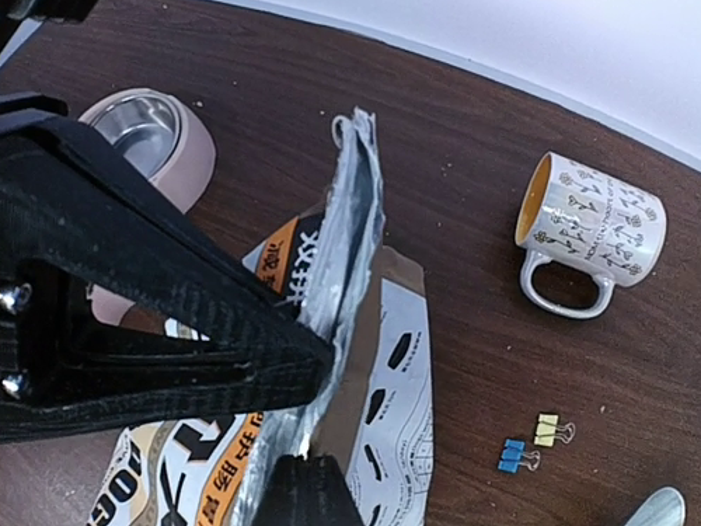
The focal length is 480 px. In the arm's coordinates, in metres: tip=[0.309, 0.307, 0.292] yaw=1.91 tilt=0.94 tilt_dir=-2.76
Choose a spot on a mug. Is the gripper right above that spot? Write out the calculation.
Mug: pixel (583, 219)
Going straight down, the gripper lands at: (329, 471)
Offset right in the image ≈ 0.211 m
Offset up in the image ≈ 0.164 m
Image right, in the arm's axes = (cos(yaw), sin(yaw)) = (cos(1.91), sin(1.91)) = (-0.333, 0.943)
Image up, in the arm's axes = (-sin(yaw), cos(yaw)) = (-0.943, -0.333)
Move = offset right · image right + offset up · image up = 0.211 · (-0.333, 0.943) + 0.164 · (-0.943, -0.333) = (-0.225, 0.144) m
Target = tip + move = (0.309, 0.307) + (-0.225, 0.144) = (0.084, 0.451) m
Distance to move = √((-0.225)² + 0.144²) = 0.267 m
Lined up (within 0.02 m)? 0.267 ≥ 0.02, so no
